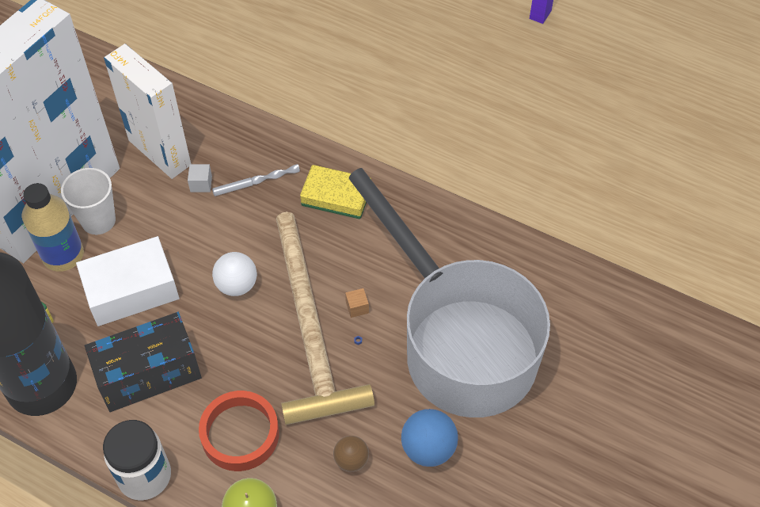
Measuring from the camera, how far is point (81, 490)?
1.987 m

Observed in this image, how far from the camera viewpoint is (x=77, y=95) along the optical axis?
4.525 feet

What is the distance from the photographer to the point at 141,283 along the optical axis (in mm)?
1385

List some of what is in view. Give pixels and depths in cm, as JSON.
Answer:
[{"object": "pot", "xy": [466, 325], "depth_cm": 140.4}]

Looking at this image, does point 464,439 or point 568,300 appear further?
point 568,300

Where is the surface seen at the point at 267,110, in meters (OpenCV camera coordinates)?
(-0.252, -0.322, 2.473)

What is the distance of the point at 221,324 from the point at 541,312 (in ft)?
1.337

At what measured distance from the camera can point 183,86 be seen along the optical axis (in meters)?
1.626

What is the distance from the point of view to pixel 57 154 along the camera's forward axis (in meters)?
1.403

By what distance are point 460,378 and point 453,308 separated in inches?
3.93

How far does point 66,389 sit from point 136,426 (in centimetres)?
15.5

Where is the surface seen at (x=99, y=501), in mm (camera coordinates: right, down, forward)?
(-505, 445, 1977)

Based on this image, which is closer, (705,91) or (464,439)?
(464,439)

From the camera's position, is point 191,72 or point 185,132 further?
point 191,72

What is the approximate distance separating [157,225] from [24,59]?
0.312 m

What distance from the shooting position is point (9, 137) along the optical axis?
4.288 ft

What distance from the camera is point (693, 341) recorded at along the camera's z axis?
1.396 metres

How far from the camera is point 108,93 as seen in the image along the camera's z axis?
5.309 ft
